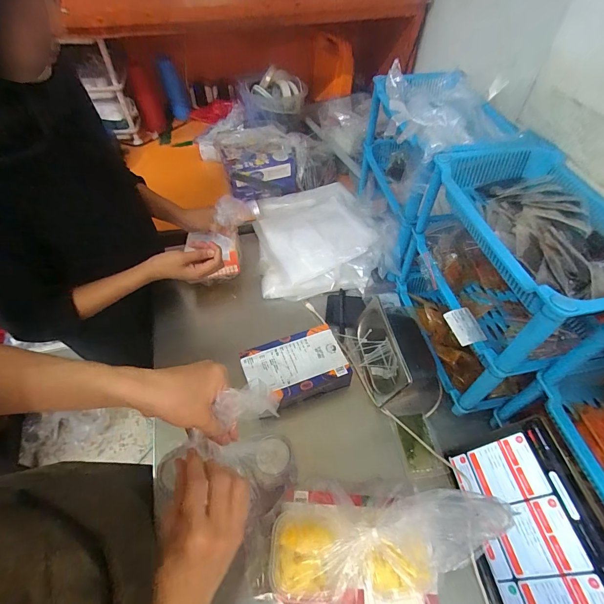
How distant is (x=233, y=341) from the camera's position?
785mm

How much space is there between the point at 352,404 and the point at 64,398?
44.6 centimetres

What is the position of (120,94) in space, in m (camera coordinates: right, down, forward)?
(-0.562, -0.642, 1.057)

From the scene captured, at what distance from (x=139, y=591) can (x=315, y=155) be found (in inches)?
37.72

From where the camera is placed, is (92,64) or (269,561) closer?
(269,561)

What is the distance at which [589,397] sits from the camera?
463 mm

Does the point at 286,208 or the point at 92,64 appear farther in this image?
the point at 92,64

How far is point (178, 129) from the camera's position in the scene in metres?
1.235

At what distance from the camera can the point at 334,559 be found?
0.343 metres

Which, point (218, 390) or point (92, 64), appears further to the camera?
point (92, 64)

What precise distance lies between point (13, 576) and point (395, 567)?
329 mm

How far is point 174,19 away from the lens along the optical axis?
0.816 m

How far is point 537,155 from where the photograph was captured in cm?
52.2

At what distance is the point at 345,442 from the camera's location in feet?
1.943

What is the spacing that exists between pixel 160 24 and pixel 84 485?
97.9 centimetres

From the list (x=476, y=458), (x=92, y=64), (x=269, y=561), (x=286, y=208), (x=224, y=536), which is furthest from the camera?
(x=92, y=64)

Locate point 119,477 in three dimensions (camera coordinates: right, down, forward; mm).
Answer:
(-272, 262, 510)

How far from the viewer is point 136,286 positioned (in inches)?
22.66

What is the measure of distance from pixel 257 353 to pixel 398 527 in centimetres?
34.9

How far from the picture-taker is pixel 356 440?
59.0cm

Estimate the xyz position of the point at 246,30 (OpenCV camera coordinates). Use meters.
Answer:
(-0.150, -0.738, 0.926)

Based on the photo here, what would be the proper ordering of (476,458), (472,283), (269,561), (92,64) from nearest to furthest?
(269,561) < (476,458) < (472,283) < (92,64)

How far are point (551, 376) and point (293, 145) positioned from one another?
2.618 ft
